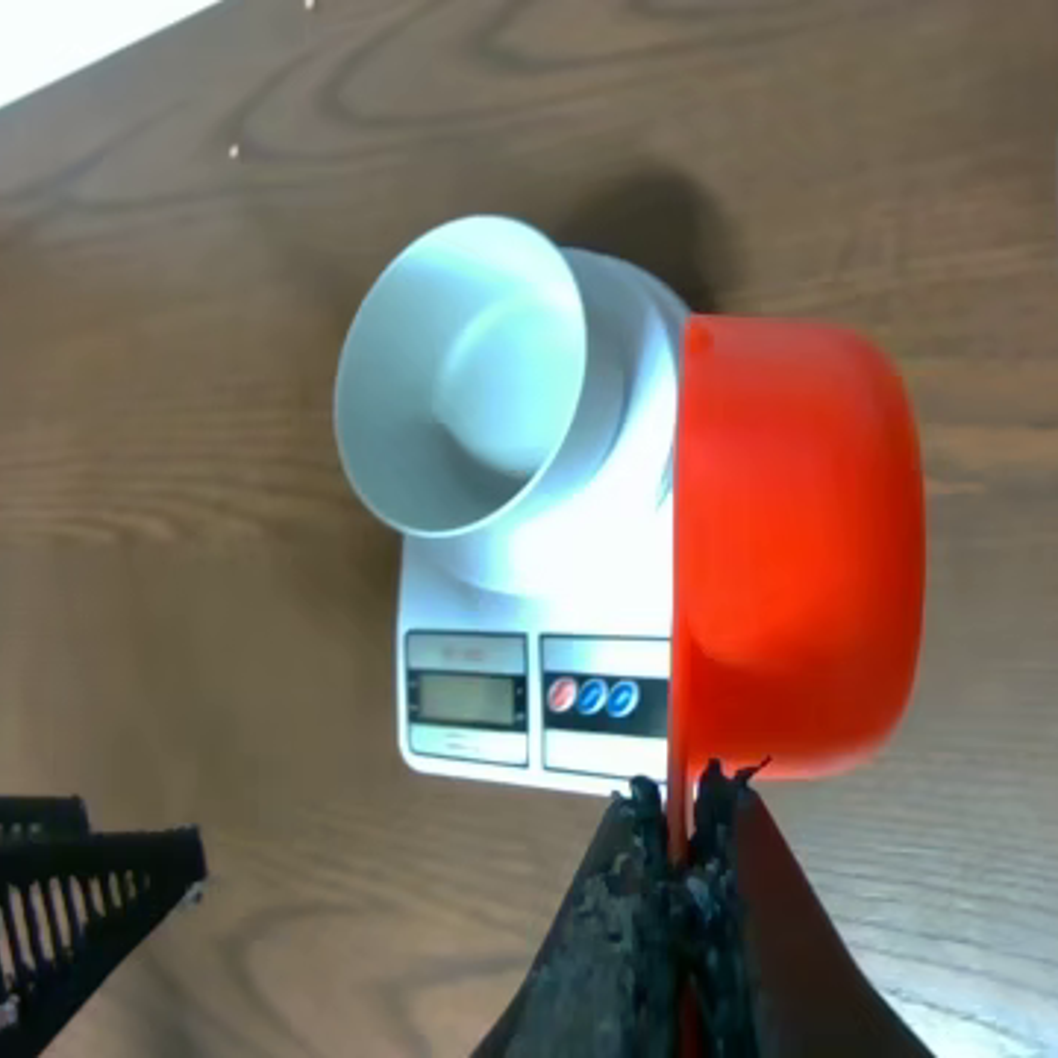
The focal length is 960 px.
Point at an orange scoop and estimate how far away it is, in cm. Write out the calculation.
Location: (800, 539)
Edges: (675, 581), (922, 586)
Apparent size = sqrt((922 - 675)^2 + (586 - 581)^2) = 247 px
Real size: about 2.8 cm
Distance = focal length * real size / apparent size = 960 * 2.8 / 247 = 10.9 cm
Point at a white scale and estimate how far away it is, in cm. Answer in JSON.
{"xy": [539, 592], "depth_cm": 39.1}
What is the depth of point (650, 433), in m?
0.356
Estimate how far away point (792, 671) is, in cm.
10.1
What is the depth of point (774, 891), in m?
0.072
